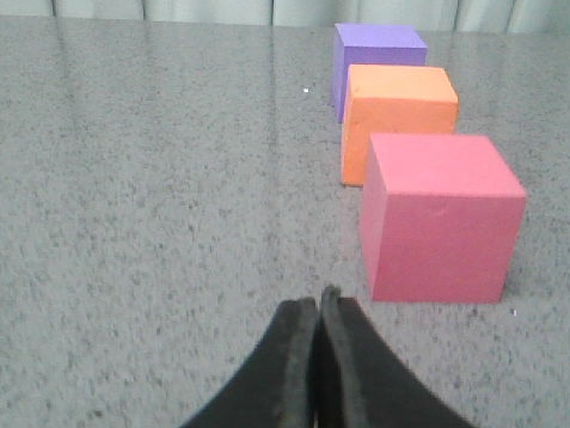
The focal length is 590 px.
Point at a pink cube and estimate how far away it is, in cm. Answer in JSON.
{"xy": [443, 199], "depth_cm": 24.4}
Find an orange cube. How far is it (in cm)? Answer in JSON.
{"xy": [391, 97], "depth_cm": 32.9}
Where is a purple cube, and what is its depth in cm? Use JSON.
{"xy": [361, 43], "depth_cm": 41.5}
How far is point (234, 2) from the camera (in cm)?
63.4
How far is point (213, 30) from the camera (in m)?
0.635
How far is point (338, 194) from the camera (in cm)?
35.6
